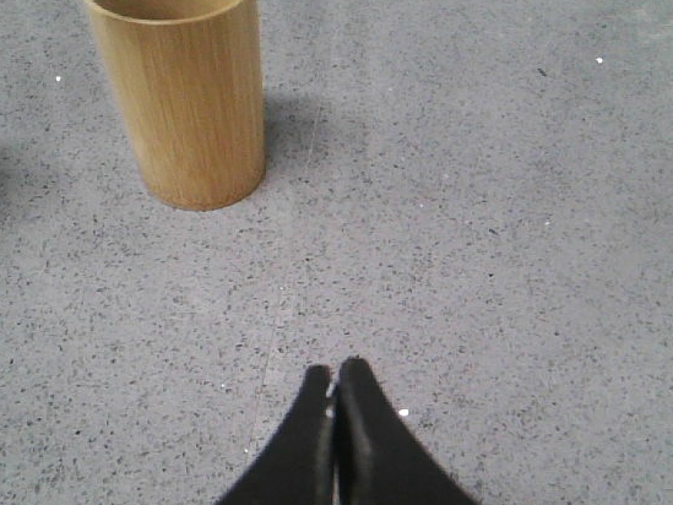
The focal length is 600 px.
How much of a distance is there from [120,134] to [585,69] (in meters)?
0.354

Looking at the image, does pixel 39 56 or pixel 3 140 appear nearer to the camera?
pixel 3 140

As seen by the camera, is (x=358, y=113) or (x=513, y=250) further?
(x=358, y=113)

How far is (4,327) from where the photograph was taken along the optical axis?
1.040 ft

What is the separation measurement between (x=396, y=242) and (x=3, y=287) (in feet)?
0.727

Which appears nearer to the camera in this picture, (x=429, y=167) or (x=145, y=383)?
(x=145, y=383)

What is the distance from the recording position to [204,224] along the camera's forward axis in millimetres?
364

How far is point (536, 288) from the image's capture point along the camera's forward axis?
34.9cm

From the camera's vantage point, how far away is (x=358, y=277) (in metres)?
0.347

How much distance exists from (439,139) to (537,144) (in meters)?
0.068

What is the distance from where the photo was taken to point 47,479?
27.4 centimetres

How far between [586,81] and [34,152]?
400 mm

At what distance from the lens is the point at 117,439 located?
0.286m

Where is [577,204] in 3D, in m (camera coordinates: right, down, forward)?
(0.155, -0.031, 0.390)

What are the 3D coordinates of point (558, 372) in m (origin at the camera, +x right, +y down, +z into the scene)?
(0.116, 0.062, 0.318)

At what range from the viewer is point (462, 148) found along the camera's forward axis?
0.416 meters

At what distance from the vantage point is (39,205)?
36.6cm

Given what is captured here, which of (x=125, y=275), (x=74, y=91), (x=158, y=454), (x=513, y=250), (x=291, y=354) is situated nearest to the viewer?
(x=158, y=454)

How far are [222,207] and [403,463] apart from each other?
1.013 feet

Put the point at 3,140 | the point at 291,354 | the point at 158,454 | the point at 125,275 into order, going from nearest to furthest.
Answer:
the point at 158,454 → the point at 291,354 → the point at 125,275 → the point at 3,140

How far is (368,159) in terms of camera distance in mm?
405

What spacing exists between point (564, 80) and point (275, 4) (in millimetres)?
244

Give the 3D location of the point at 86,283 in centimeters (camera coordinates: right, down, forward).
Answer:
(-13.8, 1.7, 33.5)
